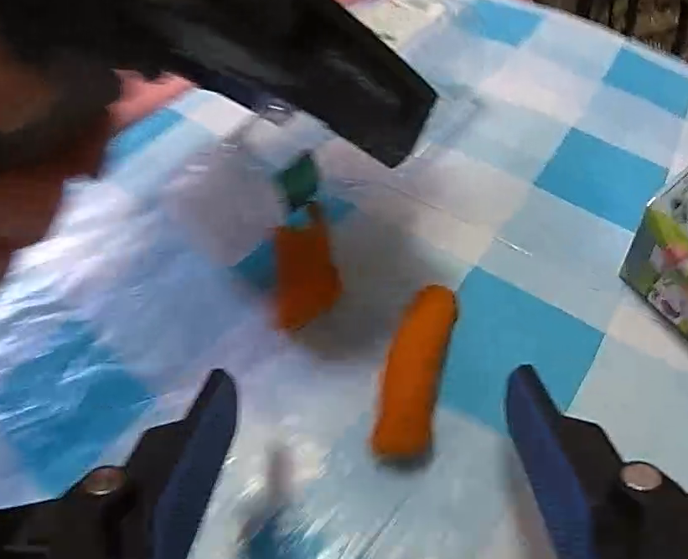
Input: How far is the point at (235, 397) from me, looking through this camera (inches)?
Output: 4.7 in
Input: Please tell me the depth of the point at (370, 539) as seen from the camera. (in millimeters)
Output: 132 mm
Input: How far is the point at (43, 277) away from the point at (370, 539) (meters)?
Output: 0.166 m
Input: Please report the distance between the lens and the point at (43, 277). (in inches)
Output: 7.7 in
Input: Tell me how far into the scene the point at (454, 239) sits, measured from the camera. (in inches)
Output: 7.7 in
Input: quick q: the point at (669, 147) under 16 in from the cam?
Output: yes
